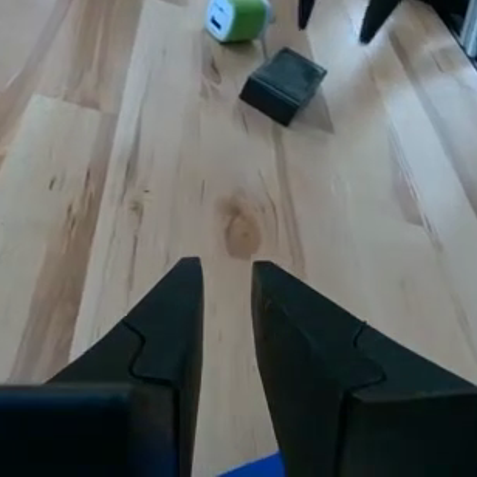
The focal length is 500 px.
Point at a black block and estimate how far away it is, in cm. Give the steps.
Location: (282, 84)
Edge pixels: (257, 68), (308, 100)
Size in pixels = √((308 − 257)² + (100 − 68)²) = 60 px
Actual size ≈ 3.7 cm
Distance = focal length × actual size ÷ size in pixels = 500 × 3.7 ÷ 60 = 30.8 cm
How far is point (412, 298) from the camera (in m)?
0.24
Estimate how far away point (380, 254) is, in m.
0.25
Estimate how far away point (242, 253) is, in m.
0.22
